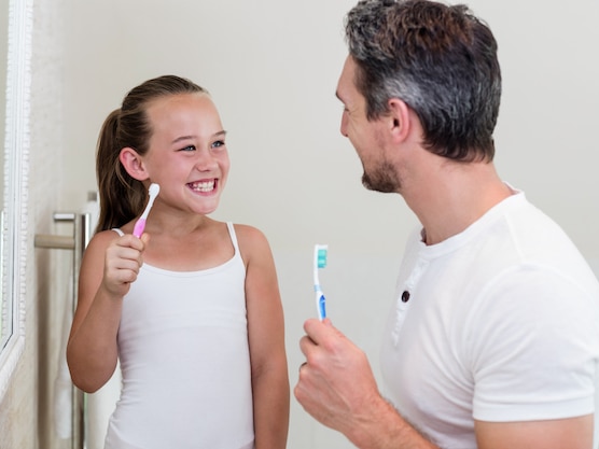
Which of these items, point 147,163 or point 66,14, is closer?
point 147,163

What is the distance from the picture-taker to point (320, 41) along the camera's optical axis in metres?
2.28

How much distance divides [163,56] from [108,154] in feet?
2.16

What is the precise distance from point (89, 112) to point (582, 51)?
1.23 m

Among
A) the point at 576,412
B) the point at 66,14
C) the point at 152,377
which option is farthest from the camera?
the point at 66,14

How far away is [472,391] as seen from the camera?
1.11 m

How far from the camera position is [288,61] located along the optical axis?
89.6 inches

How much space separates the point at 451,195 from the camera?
1177 millimetres

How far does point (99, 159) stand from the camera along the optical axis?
164 cm

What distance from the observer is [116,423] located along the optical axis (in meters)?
1.48

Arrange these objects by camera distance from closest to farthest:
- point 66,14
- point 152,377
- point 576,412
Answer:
point 576,412 < point 152,377 < point 66,14

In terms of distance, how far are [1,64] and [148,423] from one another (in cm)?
63

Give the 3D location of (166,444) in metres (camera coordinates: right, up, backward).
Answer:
(-0.21, -0.35, -1.46)

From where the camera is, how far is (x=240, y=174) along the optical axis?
228cm

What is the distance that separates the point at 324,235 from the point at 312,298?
165 mm

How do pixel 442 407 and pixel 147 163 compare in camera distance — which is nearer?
pixel 442 407

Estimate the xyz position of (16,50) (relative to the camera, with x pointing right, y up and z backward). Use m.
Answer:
(-0.39, 0.24, -1.28)

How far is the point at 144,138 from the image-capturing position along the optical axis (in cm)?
155

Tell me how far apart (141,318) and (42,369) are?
1.27 ft

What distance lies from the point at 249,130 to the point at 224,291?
0.82 metres

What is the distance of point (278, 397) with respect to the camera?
1.51 metres

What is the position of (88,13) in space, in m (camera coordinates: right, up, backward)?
(-0.50, 0.51, -2.19)
